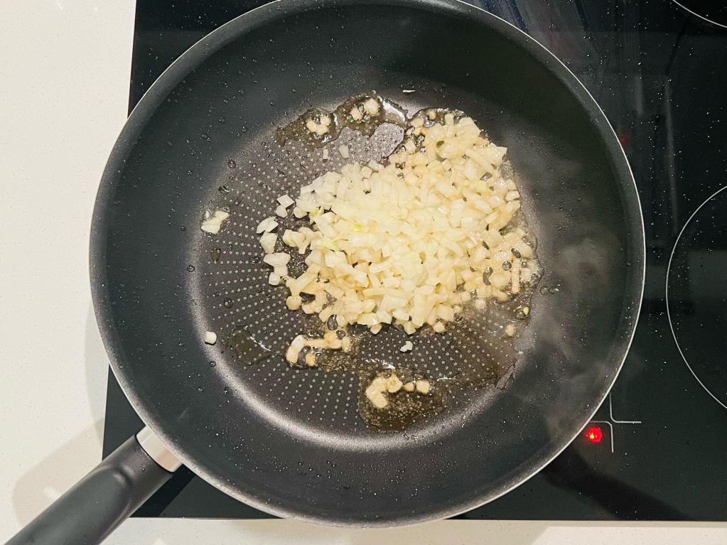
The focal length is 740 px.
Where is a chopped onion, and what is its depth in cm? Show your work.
Location: (406, 232)
Edges: (273, 278), (515, 189)
Apparent size = √((515 - 273)² + (278 - 189)²) = 258 px
Physical size ≈ 13.7 cm
Distance = focal length × physical size / apparent size = 740 × 13.7 / 258 = 39.3 cm
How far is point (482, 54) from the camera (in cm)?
38.4
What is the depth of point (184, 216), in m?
0.40
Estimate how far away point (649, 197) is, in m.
0.38
